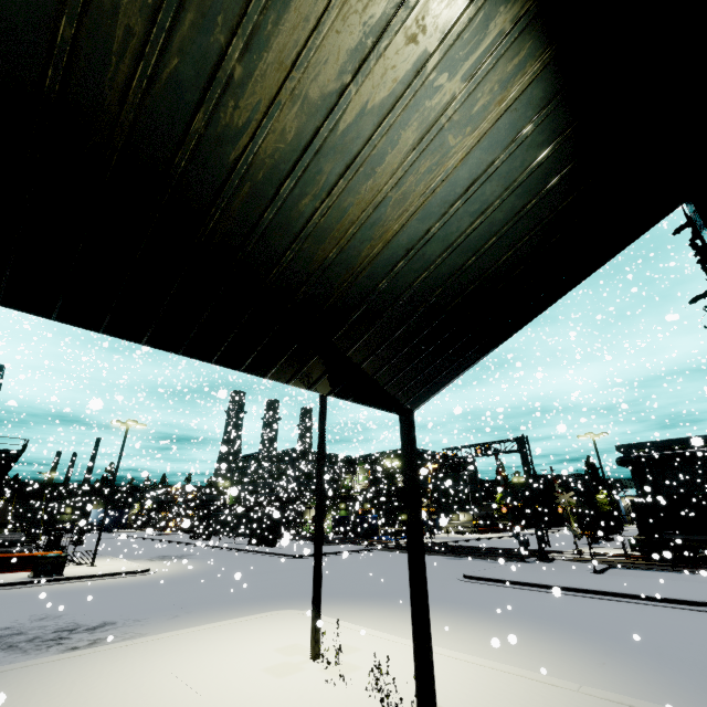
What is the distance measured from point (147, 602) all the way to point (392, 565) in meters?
16.8

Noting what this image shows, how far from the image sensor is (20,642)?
1049cm

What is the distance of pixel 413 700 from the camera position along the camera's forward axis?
20.6ft

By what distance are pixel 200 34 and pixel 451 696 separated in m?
10.2

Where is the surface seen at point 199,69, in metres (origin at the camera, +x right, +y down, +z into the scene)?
(-1.27, -2.35, 2.92)

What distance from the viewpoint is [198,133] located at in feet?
10.6

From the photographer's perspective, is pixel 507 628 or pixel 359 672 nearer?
pixel 359 672

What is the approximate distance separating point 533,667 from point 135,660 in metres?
9.52

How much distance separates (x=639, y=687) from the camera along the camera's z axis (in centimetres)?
750

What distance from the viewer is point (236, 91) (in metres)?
3.10

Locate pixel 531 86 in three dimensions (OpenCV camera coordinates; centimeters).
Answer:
(189, -283, 375)

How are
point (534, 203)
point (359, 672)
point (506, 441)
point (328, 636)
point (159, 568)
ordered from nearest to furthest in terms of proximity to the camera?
point (534, 203) → point (359, 672) → point (328, 636) → point (159, 568) → point (506, 441)

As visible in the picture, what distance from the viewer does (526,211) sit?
4938 millimetres

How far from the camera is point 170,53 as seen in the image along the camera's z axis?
9.22 ft

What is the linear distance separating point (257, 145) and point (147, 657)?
11416 millimetres

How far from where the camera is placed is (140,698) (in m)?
6.62

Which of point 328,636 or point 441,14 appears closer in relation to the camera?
point 441,14

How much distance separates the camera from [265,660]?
27.5 ft

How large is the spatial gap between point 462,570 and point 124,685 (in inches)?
847

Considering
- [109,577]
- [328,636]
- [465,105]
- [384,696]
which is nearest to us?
[465,105]

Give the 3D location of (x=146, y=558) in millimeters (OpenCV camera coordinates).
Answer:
(-18320, 18124, 31266)

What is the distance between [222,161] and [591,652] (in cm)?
1382
